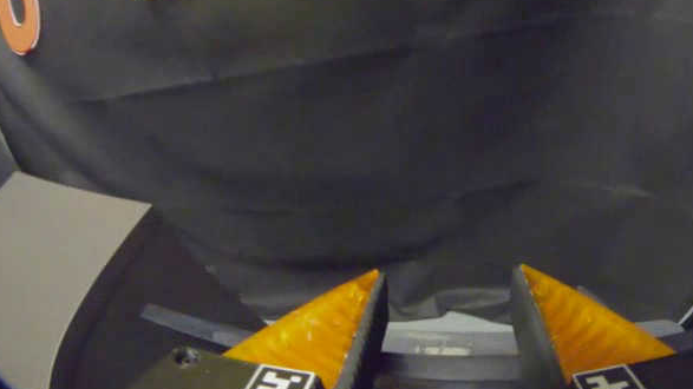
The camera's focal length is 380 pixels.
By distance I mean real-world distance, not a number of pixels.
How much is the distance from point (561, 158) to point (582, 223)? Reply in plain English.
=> roughly 6.6 inches
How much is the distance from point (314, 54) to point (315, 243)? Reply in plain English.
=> roughly 17.4 inches
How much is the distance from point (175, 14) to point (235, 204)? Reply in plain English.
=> roughly 16.3 inches
